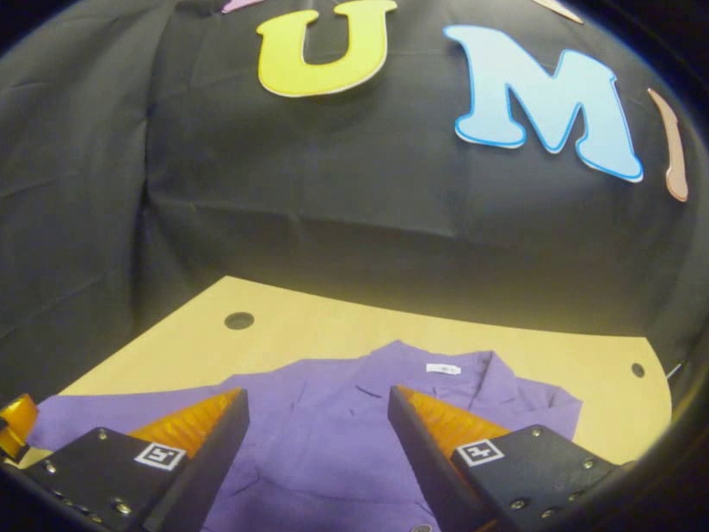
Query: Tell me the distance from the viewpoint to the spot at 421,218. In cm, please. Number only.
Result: 46.4
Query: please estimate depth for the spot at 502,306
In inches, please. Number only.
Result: 18.8
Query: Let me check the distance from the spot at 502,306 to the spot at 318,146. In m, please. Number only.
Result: 0.488
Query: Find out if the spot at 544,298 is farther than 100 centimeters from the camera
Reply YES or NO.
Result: NO
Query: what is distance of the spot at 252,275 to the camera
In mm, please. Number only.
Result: 643
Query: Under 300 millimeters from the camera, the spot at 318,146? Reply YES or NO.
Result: NO
